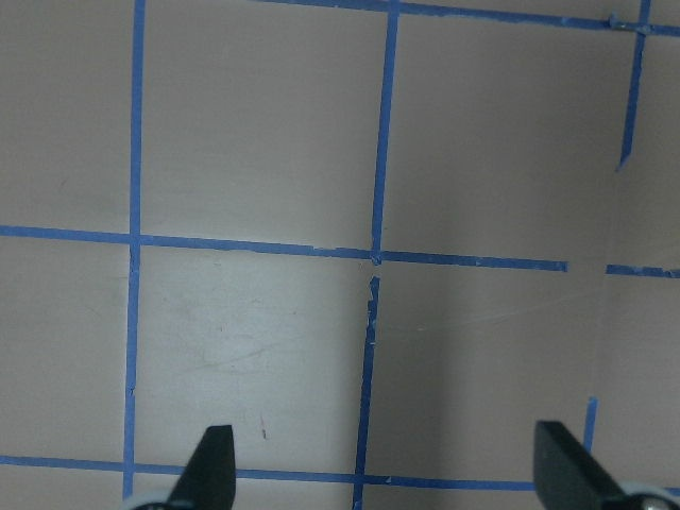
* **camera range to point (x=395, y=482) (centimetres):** 52
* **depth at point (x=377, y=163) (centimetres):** 49
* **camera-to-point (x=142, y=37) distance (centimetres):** 47
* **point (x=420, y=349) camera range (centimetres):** 51
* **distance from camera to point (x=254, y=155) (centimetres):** 48
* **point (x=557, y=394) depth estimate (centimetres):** 52
